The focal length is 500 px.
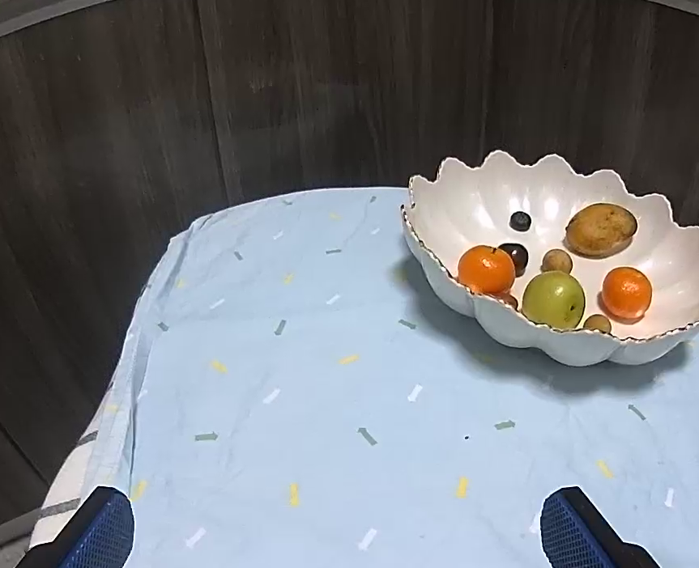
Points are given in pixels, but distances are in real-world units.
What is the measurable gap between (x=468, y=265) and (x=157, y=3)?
1.329ft

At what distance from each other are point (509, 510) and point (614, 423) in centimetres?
10.7

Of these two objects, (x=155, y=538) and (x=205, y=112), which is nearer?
(x=155, y=538)

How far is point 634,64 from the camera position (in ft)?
1.66

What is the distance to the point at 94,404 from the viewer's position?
61.8cm

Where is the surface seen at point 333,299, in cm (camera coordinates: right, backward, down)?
(-1.3, -40.9, 1.3)

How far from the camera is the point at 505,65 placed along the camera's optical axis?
68.9 cm

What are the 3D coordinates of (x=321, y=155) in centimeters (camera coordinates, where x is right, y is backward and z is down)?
(-3.6, -64.2, -17.0)

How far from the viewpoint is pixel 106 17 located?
40.8 centimetres

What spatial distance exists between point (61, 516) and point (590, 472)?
1.091 feet

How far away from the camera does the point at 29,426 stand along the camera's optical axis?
56.5cm

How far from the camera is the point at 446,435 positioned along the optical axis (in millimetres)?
298

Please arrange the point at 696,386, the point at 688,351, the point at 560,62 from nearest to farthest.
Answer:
1. the point at 696,386
2. the point at 688,351
3. the point at 560,62

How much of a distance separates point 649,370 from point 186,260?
41.8 centimetres

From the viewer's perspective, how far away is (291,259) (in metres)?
0.46

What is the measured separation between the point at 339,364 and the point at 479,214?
23.1cm

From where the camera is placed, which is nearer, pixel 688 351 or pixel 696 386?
pixel 696 386

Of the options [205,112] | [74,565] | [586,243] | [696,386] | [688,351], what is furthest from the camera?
[205,112]

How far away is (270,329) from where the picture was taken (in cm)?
37.9

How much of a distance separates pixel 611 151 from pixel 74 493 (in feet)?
2.29

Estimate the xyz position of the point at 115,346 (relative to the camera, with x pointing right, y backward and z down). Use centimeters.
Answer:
(-30.8, -59.9, 7.6)

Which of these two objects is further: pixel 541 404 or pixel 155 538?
pixel 541 404

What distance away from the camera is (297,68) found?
559 millimetres
